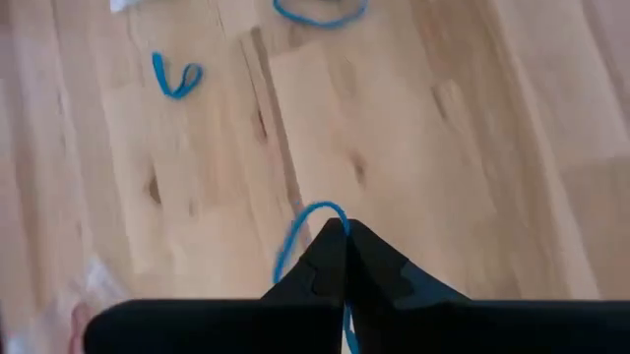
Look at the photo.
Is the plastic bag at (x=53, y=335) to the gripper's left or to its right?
left
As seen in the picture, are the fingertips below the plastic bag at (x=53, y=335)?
no
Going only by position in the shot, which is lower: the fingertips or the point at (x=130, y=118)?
the fingertips
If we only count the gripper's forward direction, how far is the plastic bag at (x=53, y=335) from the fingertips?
0.139 metres
